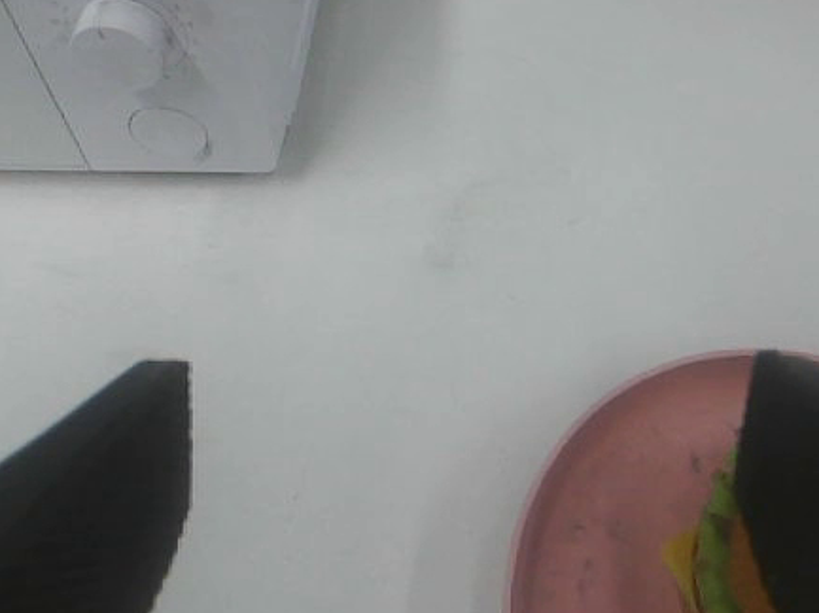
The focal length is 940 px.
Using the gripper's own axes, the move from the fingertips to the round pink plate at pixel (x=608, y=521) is 5.9 cm to the right, 18.0 cm down and 19.0 cm forward.
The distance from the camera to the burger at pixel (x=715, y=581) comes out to 29.6 cm.
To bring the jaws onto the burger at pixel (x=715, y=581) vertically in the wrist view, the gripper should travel 15.0 cm down.
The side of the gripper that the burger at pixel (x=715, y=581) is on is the right.
